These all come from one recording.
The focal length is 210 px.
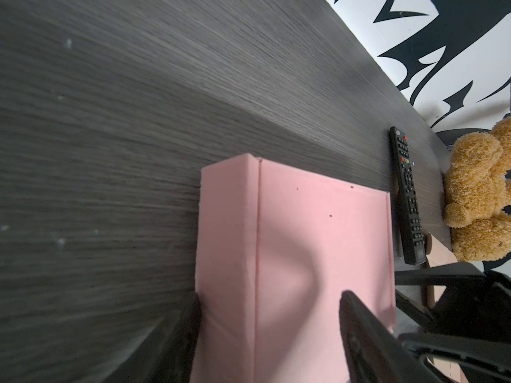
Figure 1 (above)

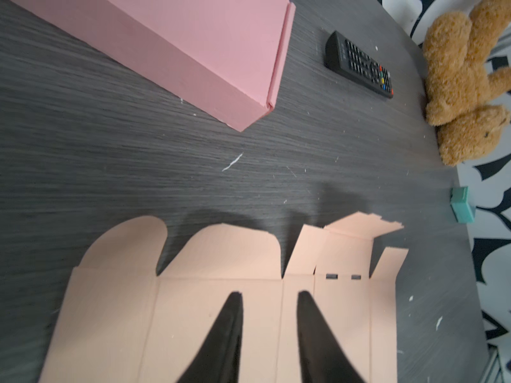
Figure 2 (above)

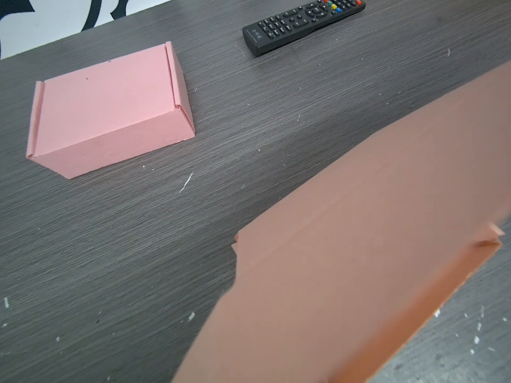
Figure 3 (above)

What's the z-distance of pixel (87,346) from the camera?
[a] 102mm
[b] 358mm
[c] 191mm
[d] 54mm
[c]
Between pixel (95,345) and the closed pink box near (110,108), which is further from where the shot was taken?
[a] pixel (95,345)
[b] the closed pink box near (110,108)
[b]
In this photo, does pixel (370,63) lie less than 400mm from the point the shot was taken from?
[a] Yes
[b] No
[a]
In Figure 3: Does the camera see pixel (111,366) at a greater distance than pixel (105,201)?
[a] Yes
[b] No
[b]
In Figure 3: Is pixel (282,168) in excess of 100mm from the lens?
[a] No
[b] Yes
[b]
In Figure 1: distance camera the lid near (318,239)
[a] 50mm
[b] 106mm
[b]
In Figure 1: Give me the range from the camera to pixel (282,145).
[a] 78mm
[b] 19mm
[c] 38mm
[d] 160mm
[d]
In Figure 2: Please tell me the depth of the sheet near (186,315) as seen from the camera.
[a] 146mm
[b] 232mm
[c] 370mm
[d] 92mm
[a]
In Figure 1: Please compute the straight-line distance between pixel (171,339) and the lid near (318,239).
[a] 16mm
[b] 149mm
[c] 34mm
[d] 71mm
[d]
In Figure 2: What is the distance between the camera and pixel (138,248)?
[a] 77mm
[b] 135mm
[b]
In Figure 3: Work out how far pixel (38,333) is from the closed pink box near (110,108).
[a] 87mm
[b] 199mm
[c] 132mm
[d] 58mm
[b]
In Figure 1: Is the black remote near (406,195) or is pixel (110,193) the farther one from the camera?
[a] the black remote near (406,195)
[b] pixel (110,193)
[a]
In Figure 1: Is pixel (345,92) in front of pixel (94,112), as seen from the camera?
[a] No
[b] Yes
[a]
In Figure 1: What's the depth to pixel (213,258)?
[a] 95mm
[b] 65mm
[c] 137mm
[a]
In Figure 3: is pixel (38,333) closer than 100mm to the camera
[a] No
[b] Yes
[a]
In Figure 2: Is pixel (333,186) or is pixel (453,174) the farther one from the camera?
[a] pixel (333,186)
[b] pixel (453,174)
[b]
